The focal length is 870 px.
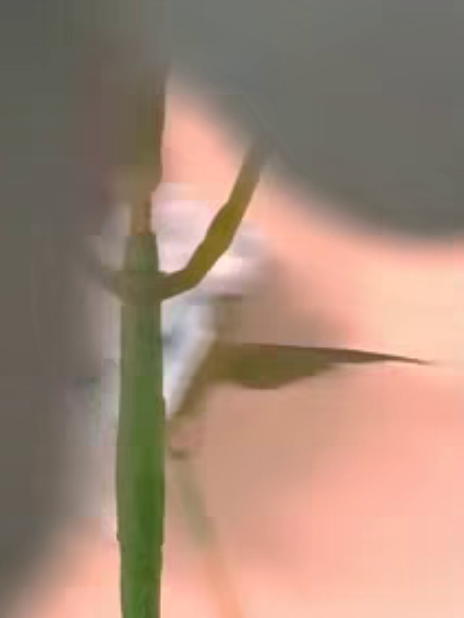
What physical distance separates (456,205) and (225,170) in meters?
0.100

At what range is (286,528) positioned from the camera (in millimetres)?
405

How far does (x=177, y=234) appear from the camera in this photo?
40.2cm

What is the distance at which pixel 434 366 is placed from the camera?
0.381 metres

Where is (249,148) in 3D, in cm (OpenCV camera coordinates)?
(0.8, -7.3, 38.9)

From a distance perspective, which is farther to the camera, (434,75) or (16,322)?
(16,322)

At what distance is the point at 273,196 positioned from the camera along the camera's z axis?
1.276ft

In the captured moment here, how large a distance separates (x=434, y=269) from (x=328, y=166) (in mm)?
62

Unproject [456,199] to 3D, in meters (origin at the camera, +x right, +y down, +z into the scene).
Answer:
(0.093, -0.047, 0.371)

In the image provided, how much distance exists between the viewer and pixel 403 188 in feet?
1.232

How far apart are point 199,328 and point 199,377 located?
2.3 centimetres

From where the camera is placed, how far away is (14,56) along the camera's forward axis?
412mm

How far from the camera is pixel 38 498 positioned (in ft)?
1.424

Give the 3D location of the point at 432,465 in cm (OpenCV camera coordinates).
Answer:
(8.4, 6.5, 38.6)

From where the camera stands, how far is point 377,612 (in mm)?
399

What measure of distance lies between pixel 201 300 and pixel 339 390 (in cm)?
7.3

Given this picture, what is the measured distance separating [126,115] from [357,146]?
4.25 inches

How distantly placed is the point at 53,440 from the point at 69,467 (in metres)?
0.015

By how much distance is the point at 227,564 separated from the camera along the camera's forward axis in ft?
1.357
